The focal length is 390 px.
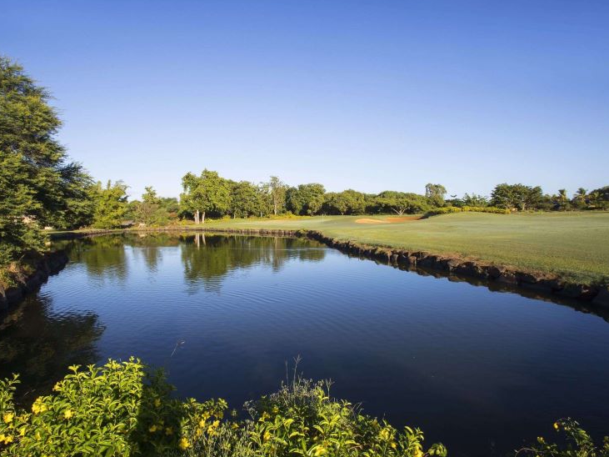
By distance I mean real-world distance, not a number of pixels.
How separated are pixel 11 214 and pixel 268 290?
16.6 m

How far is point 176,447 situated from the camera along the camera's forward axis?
5.62 metres

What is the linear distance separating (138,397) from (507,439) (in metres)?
8.69

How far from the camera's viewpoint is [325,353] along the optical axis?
605 inches

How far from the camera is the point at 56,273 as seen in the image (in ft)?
114

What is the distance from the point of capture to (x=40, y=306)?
22840 millimetres

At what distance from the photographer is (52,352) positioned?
15.4m

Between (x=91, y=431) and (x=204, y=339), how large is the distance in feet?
39.9

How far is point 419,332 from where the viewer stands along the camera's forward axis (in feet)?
58.6

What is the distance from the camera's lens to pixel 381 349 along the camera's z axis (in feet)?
51.2

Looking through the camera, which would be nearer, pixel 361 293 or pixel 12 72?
pixel 361 293

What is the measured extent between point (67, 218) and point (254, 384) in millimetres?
34759

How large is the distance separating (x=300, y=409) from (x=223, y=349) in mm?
10215

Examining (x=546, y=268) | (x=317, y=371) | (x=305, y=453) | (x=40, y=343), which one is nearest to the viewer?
(x=305, y=453)

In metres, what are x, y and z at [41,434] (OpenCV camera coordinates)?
(-3.42, 2.68, 4.92)

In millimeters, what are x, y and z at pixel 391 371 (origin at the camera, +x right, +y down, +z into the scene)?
(2968, 4883, 13519)

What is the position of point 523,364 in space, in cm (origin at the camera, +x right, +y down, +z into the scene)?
(772, 479, 1422)

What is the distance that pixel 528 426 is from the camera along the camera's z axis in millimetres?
10194

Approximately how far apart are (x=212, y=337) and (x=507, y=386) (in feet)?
37.6

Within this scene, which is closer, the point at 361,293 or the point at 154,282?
the point at 361,293

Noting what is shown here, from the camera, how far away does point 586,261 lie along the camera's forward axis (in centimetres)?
2625

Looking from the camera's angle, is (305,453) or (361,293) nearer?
(305,453)

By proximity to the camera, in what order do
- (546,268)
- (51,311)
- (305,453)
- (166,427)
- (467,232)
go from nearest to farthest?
(305,453)
(166,427)
(51,311)
(546,268)
(467,232)
